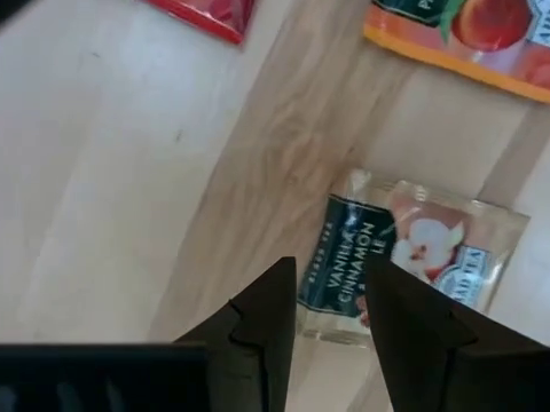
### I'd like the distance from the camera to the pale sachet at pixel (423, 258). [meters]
Around 0.137 meters.

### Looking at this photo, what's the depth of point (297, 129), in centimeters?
12.7 centimeters.

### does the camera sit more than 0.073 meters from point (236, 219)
yes

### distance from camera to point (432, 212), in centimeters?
13.3 centimeters.

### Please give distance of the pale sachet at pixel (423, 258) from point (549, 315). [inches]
It comes to 2.5 inches.

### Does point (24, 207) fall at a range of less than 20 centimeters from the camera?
yes

